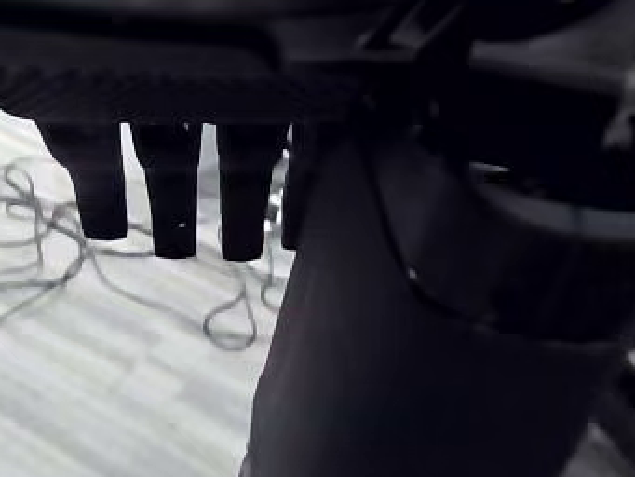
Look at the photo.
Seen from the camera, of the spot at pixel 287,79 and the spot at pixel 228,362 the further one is the spot at pixel 228,362.
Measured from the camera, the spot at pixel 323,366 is 7.0 cm away.
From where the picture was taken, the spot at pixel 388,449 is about 6.6 cm away.
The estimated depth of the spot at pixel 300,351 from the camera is 7.2 cm.
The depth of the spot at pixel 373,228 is 6.3 cm.
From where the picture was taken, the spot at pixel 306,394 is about 7.1 cm away.
